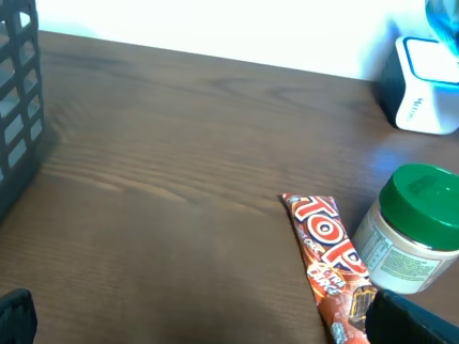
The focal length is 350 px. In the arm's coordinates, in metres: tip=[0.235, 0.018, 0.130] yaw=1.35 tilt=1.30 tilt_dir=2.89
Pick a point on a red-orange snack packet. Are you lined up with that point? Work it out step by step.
Red-orange snack packet: pixel (343, 291)
Going straight down, the gripper lands: below the picture
Gap right in the picture ≈ 0.118 m
Gap up in the picture ≈ 0.086 m
Picture right, in the arm's axes = (cos(yaw), sin(yaw)) = (cos(1.35), sin(1.35)) = (0.219, 0.976)
Picture up, in the arm's axes = (-sin(yaw), cos(yaw)) = (-0.976, 0.219)
Move = gap right × picture right + gap up × picture up = 0.118 × (0.219, 0.976) + 0.086 × (-0.976, 0.219) = (-0.058, 0.134) m
Target = tip + move = (0.235, 0.018) + (-0.058, 0.134) = (0.177, 0.152) m
Length of the move = √((-0.058)² + 0.134²) = 0.146 m
Lined up (within 0.02 m)? 0.146 ≥ 0.02, so no
